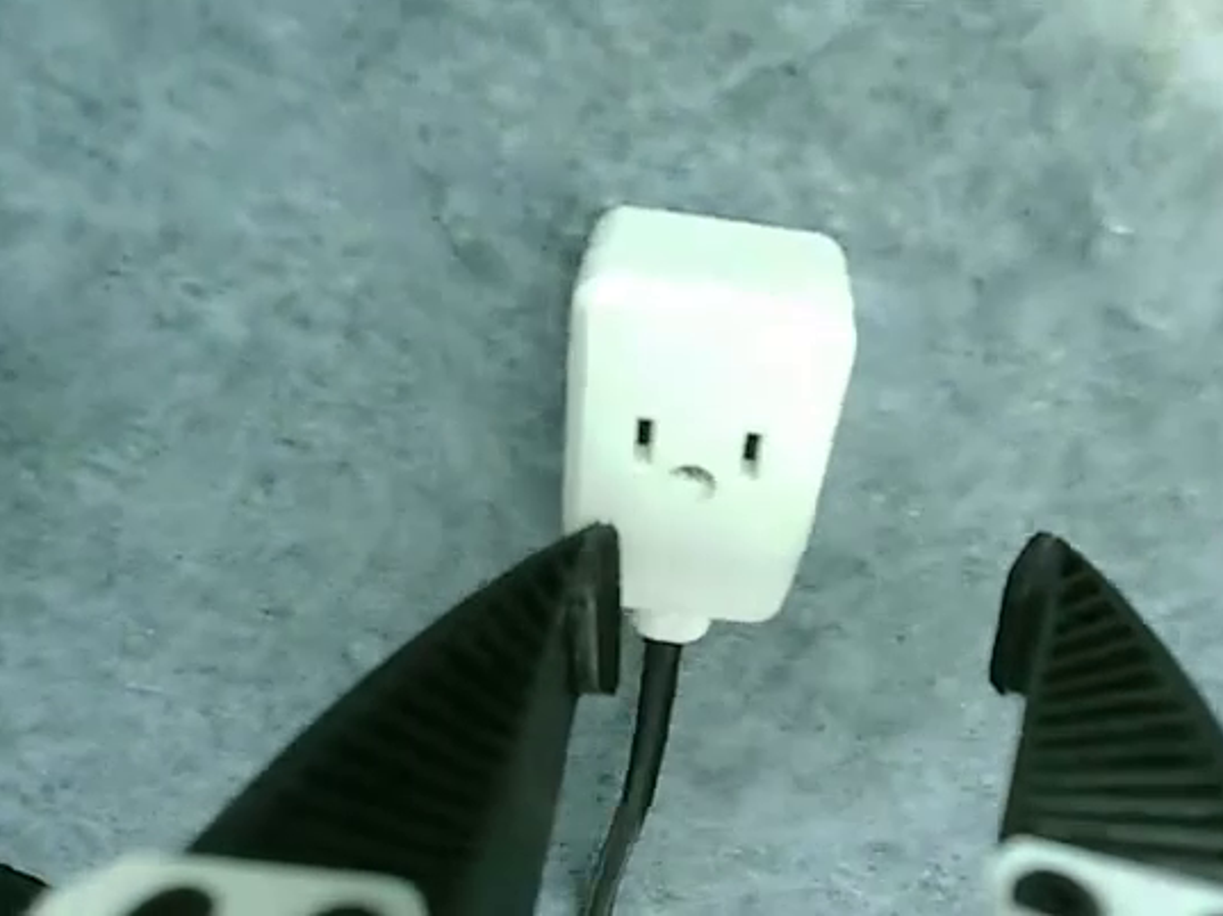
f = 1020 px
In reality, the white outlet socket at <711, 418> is 3.1 centimeters wide.
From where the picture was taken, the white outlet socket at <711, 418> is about 11.6 centimeters away.
